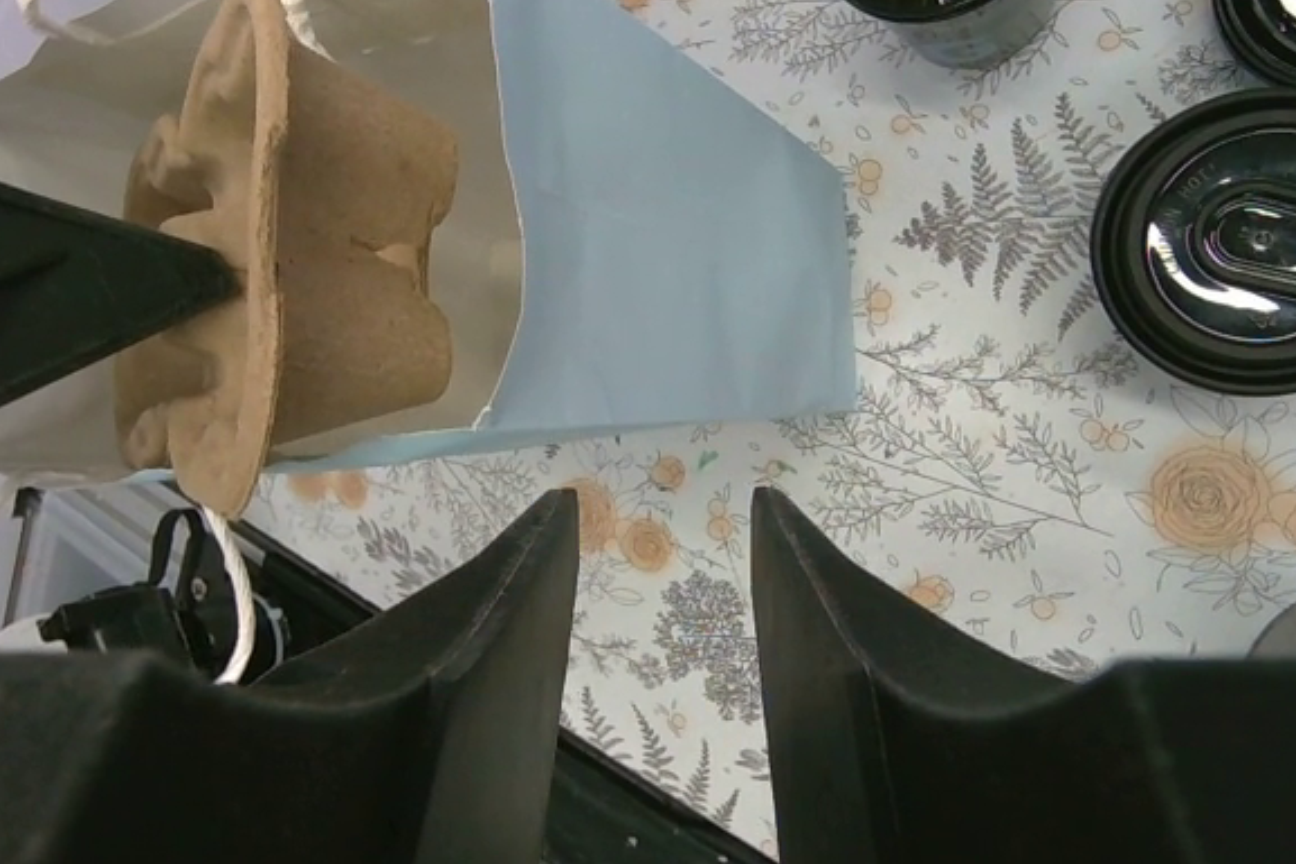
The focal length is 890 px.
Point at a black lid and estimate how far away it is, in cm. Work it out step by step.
Position in the image: (1240, 225)
Edges: (1239, 93), (1239, 393)
Apparent size = 393 - 93 = 300 px
True size ≈ 8.8 cm
Distance = focal length · true size / apparent size = 890 · 8.8 / 300 = 26.1 cm
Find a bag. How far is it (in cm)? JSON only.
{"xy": [641, 247], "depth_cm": 24.4}
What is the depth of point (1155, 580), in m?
0.35
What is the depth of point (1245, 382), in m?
0.26
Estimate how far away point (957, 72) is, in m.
0.39
